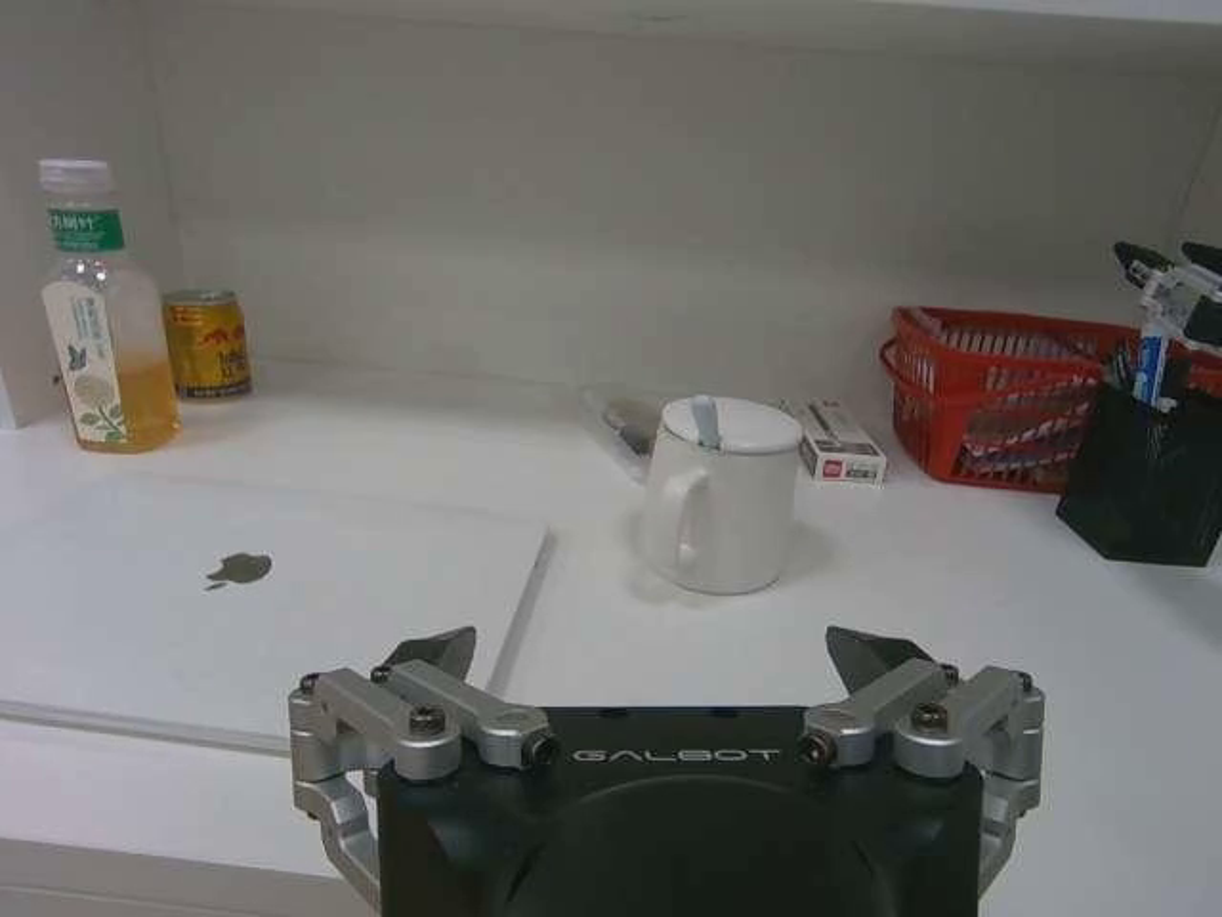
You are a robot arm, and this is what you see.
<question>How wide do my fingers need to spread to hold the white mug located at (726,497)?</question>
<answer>8.8 centimetres.</answer>
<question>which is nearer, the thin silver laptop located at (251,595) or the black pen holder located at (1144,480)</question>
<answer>The thin silver laptop.</answer>
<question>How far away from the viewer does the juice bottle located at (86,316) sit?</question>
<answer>51.7 centimetres.</answer>
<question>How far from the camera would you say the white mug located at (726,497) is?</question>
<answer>42.3 centimetres.</answer>
